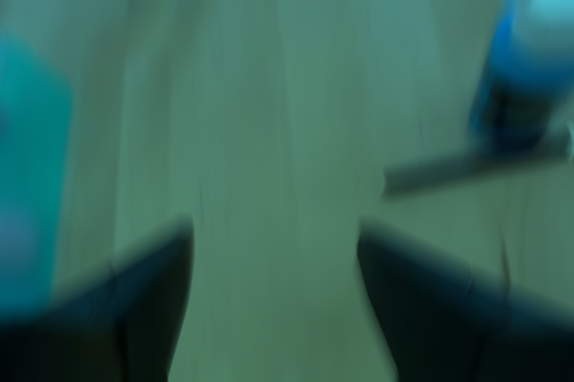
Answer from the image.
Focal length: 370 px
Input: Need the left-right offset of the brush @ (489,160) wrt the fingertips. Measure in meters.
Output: right 0.114m
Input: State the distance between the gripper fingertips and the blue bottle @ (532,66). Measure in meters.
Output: 0.106m
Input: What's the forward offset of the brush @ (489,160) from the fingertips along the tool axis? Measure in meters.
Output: 0.080m
